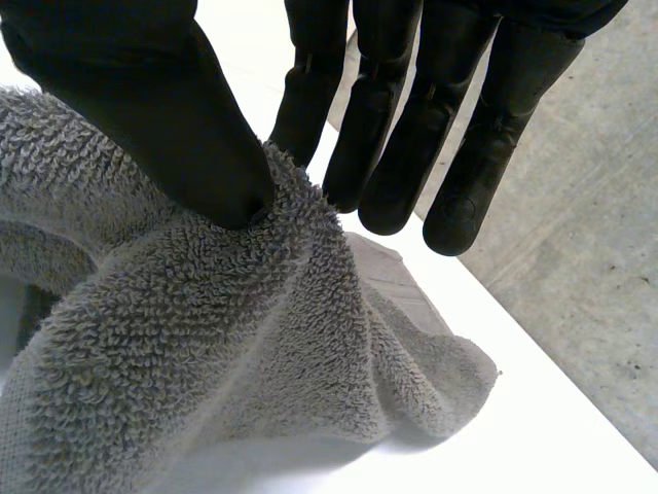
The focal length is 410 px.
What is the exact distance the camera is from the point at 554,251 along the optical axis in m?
0.61

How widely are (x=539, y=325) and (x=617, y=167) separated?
0.25 metres

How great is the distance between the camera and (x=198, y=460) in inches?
7.66

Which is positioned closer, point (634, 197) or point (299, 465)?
point (299, 465)

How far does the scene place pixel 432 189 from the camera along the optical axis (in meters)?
0.74

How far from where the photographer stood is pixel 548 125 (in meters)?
0.62

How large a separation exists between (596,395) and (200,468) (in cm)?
58.8

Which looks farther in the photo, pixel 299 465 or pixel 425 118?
pixel 299 465

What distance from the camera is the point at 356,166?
0.14m

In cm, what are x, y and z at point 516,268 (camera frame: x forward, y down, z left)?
(64.3, 3.9, -30.5)

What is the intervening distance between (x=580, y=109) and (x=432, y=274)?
332 mm

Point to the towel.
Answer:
(205, 341)

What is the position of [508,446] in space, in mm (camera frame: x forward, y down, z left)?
(356, 180, -162)

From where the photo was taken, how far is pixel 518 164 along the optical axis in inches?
25.45

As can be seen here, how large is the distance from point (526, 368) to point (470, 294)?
0.13 metres

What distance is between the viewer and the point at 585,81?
589 mm

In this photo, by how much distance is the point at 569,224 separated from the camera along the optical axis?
598mm

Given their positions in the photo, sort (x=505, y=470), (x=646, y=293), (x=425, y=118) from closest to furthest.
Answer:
(x=425, y=118), (x=505, y=470), (x=646, y=293)
